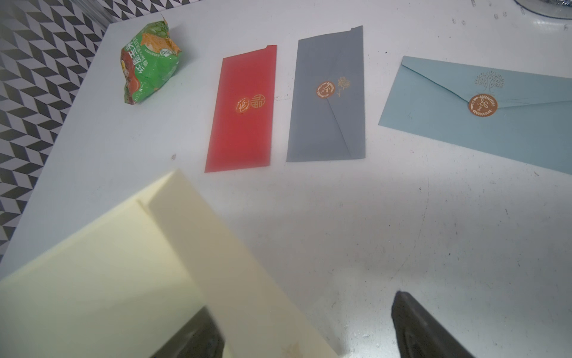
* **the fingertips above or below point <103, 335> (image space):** above
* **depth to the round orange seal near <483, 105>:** 240 mm
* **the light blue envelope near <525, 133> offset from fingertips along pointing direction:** 162 mm
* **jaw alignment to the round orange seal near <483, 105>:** right: 220 mm; up: 63 mm
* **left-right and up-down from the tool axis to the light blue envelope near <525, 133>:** right: 249 mm; up: 39 mm
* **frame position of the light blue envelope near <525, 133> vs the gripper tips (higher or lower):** higher
